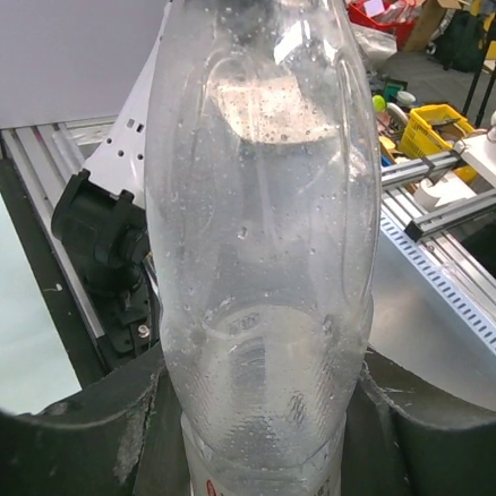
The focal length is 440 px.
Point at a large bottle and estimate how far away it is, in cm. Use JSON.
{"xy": [263, 169], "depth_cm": 7.6}
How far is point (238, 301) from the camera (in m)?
0.081
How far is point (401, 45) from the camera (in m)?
3.160
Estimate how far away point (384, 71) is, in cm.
289.9
